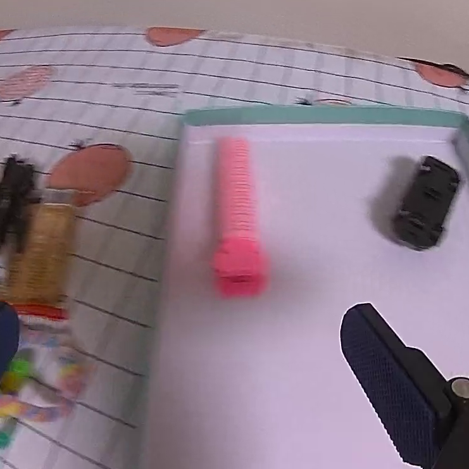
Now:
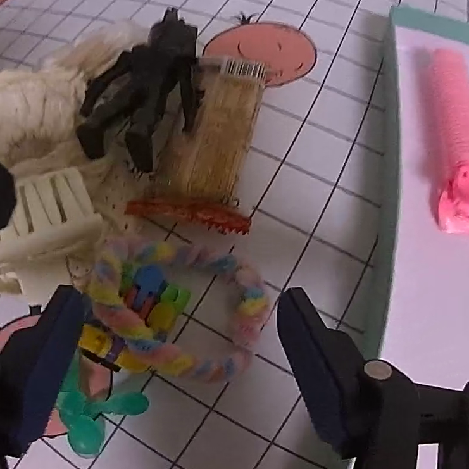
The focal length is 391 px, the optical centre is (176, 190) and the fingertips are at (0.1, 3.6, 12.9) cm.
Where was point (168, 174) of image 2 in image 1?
[11, 283]
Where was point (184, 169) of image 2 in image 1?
[20, 280]
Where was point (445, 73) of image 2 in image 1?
[225, 161]
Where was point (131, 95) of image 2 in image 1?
out of view
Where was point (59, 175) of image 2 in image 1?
out of view
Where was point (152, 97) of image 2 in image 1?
out of view
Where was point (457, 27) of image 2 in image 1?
[252, 110]
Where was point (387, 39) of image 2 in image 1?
[181, 141]
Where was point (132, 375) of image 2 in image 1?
[6, 423]
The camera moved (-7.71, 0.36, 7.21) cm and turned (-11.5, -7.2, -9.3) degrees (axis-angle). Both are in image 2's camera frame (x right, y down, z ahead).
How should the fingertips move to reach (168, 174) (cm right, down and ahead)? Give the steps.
Match in image 1: (11, 283)
Lens distortion: too large to triangulate
Depth by eye ≈ 17.2 cm
Right of the camera = (x - centre x) · depth / focal length = (168 - 176) · 17.2 / 391 = -0.4 cm
Down from the camera = (y - centre y) · depth / focal length = (174 - 190) · 17.2 / 391 = -0.7 cm
Offset = (right, down, depth) - fingertips = (-0.4, -0.7, 17.2) - (0.1, 3.6, 12.9) = (-0.5, -4.3, 4.3) cm
Would the fingertips close on that exact spot? no
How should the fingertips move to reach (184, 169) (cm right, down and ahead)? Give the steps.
Match in image 1: (20, 280)
Lens distortion: too large to triangulate
Depth by eye ≈ 17.0 cm
Right of the camera = (x - centre x) · depth / focal length = (184 - 176) · 17.0 / 391 = 0.3 cm
Down from the camera = (y - centre y) · depth / focal length = (169 - 190) · 17.0 / 391 = -0.9 cm
Offset = (right, down, depth) - fingertips = (0.3, -0.9, 17.0) - (0.1, 3.6, 12.9) = (0.2, -4.5, 4.1) cm
Would the fingertips close on that exact spot? no
